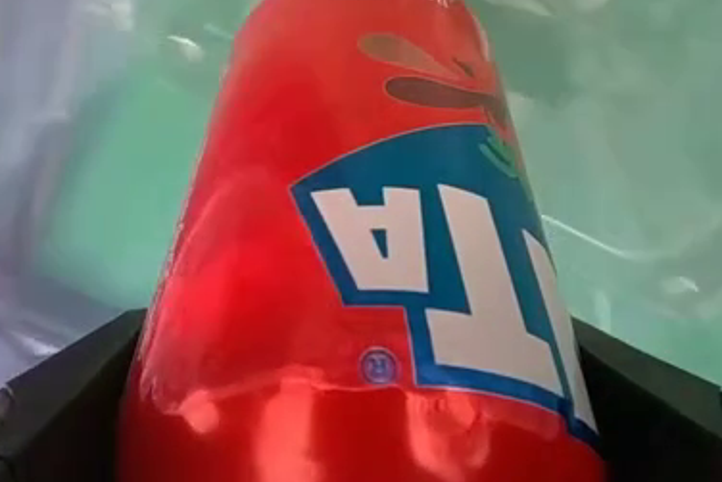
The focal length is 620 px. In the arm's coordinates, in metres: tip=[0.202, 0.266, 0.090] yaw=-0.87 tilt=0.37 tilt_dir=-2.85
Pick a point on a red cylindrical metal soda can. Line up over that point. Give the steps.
Red cylindrical metal soda can: at (360, 427)
Going straight down, the gripper lands at: (368, 101)
Offset right in the image ≈ 0.004 m
Offset up in the image ≈ 0.029 m, ignoring height (the point only appears below the landing spot because of the viewpoint)
Image right, in the arm's axes = (cos(yaw), sin(yaw)) = (cos(-0.87), sin(-0.87)) = (0.645, -0.764)
Image up, in the arm's axes = (-sin(yaw), cos(yaw)) = (0.764, 0.645)
Move = offset right × image right + offset up × image up = 0.004 × (0.645, -0.764) + 0.029 × (0.764, 0.645) = (0.025, 0.016) m
Target = tip + move = (0.202, 0.266) + (0.025, 0.016) = (0.227, 0.282) m
Length of the move = √(0.025² + 0.016²) = 0.030 m
Lined up before the move (within 0.02 m)? 0.030 ≥ 0.02, so no
